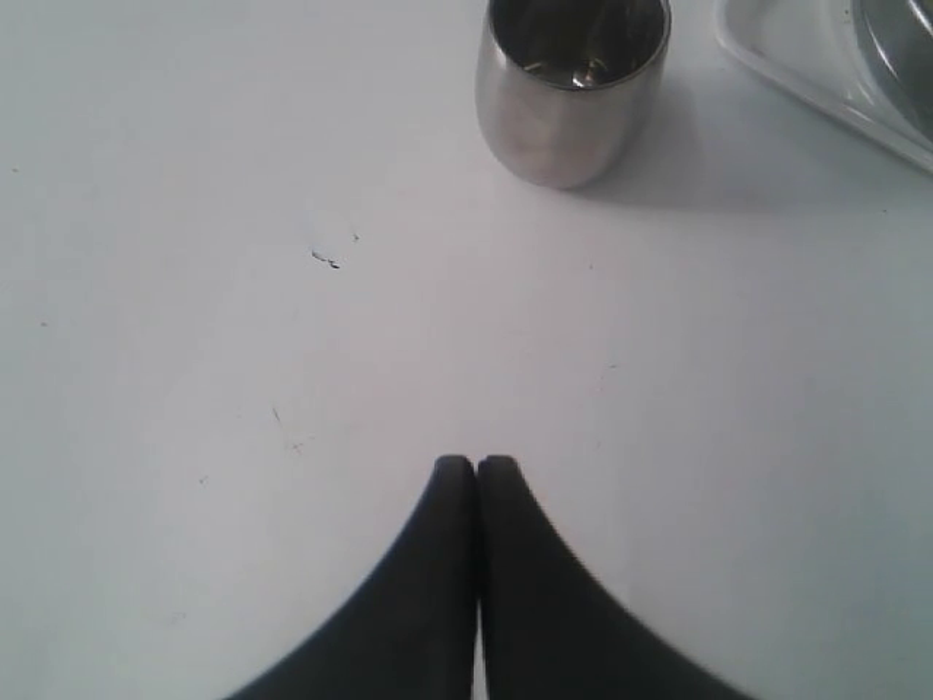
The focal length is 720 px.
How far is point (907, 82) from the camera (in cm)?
32.4
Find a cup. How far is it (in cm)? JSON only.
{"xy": [569, 73], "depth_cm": 31.9}
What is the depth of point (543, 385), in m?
0.285
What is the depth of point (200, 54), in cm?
34.7
